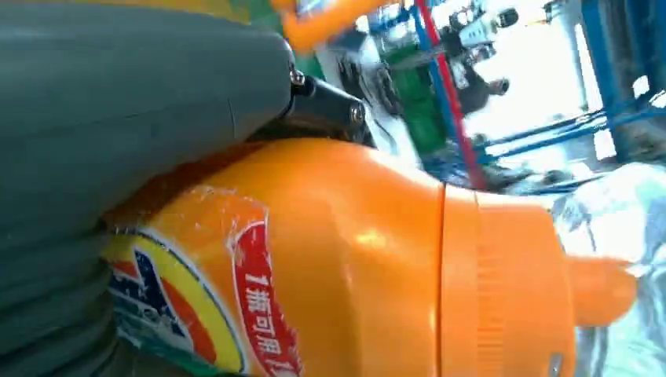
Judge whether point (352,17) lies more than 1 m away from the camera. no
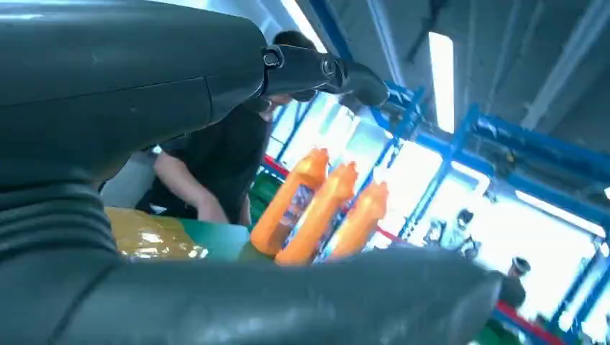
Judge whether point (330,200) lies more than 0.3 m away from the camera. yes
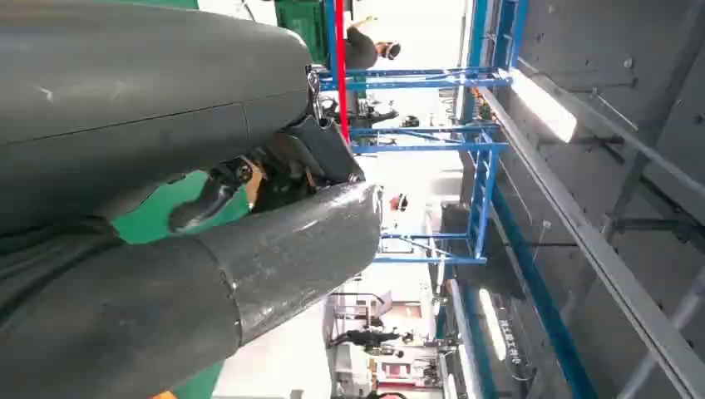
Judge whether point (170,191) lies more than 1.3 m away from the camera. no
